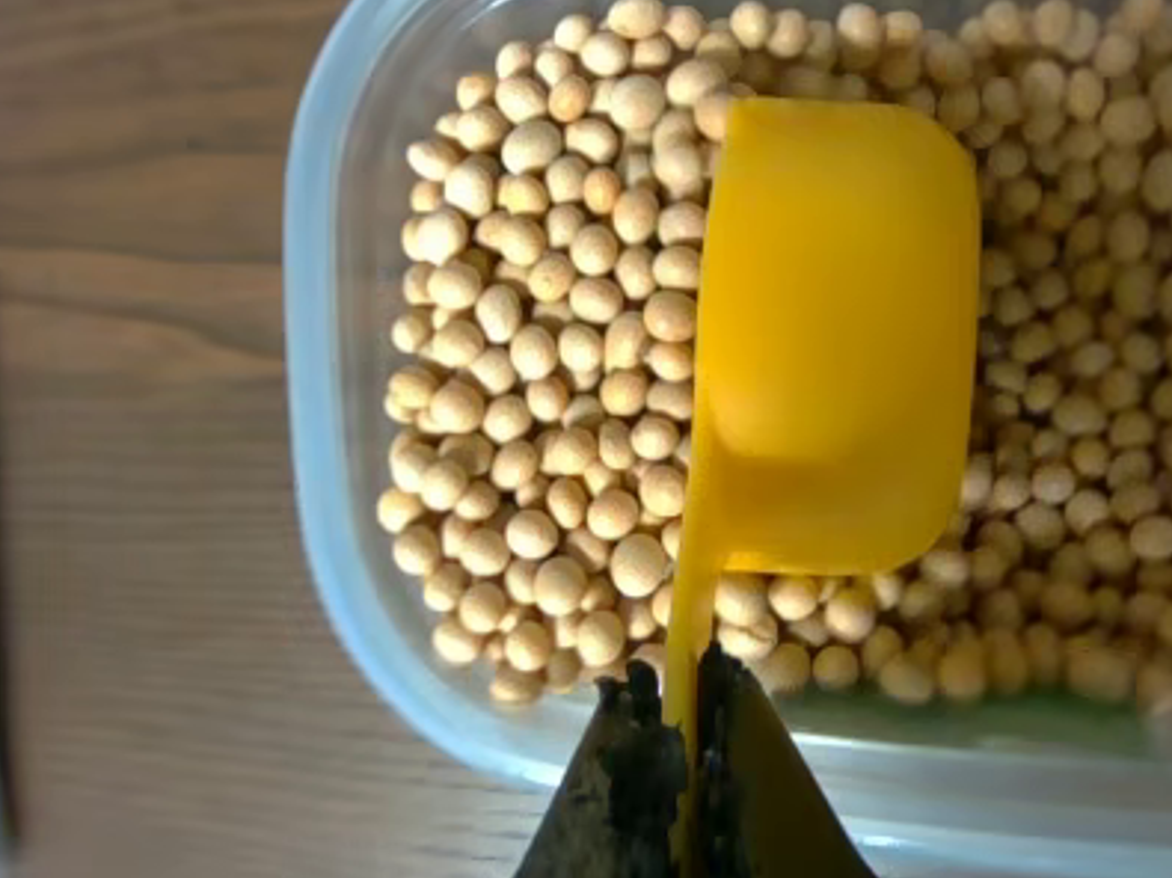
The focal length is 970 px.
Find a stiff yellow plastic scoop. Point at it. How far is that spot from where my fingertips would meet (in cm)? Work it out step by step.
Where the fingertips would meet: at (650, 769), depth ≈ 9.5 cm
Stiff yellow plastic scoop: at (835, 321), depth ≈ 10.7 cm
Ahead = object depth - fingertip depth = 10.7 - 9.5 = 1.2 cm
Right of the fingertips ≈ 2.1 cm
Down from the fingertips ≈ -4.5 cm
Total distance = √(ahead² + right² + down²) = √(1.2² + 2.1² + (-4.5)²) = 5.1 cm
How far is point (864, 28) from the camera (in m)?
0.130
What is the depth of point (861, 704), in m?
0.125
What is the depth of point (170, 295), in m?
0.228
